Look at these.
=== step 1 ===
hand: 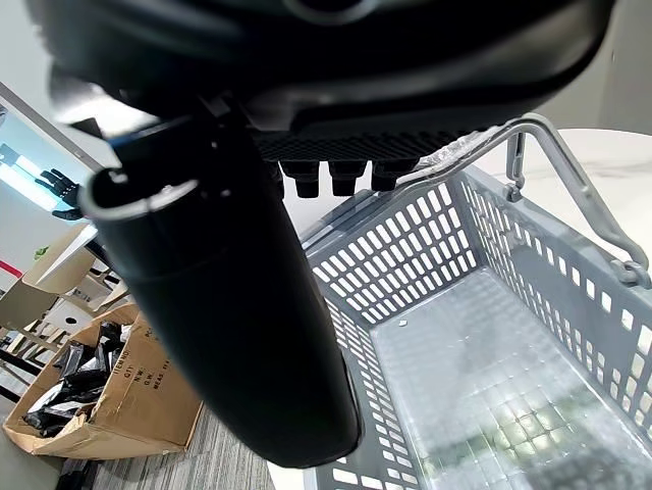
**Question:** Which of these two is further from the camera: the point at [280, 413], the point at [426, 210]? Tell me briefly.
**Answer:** The point at [426, 210] is the more distant one.

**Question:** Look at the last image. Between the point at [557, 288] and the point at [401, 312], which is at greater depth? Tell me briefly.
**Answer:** The point at [401, 312] lies farther out.

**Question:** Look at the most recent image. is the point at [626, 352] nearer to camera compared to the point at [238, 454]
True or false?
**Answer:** True

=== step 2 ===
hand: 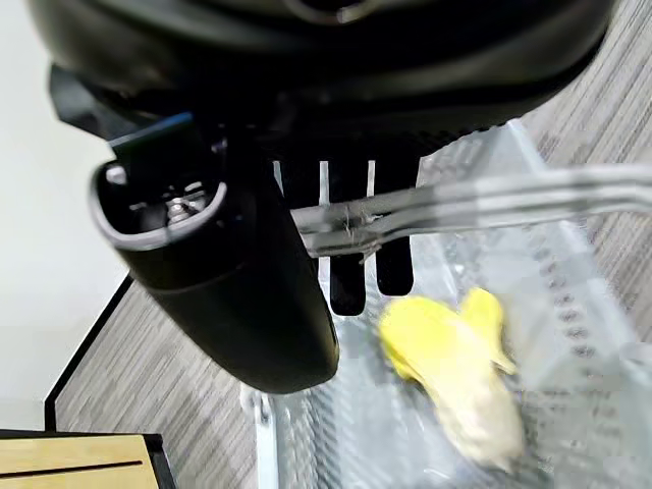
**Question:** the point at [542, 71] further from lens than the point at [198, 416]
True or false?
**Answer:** False

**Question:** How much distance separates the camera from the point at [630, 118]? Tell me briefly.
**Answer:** Around 60.8 centimeters.

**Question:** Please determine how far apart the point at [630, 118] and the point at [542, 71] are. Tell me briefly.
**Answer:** Looks like 84.6 centimeters.

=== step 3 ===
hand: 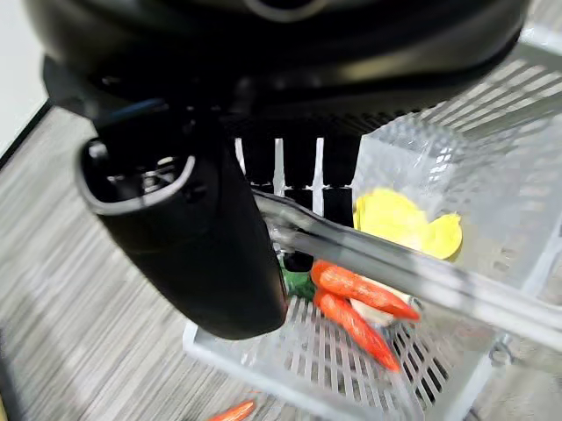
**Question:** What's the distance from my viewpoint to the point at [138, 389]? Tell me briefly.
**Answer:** It's roughly 72.3 centimeters from the lens.

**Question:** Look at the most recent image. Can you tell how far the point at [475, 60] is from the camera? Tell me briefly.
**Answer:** The camera is 4.6 centimeters from the point at [475, 60].

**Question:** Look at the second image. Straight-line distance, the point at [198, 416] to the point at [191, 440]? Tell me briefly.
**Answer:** ~7.0 centimeters

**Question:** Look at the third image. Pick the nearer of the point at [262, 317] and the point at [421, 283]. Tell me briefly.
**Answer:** The point at [262, 317], I think.

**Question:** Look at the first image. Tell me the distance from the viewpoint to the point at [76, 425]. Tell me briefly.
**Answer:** Maybe 107.7 centimeters.

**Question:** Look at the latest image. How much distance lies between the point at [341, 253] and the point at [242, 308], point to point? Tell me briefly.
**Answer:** Somewhere around 5.5 centimeters.

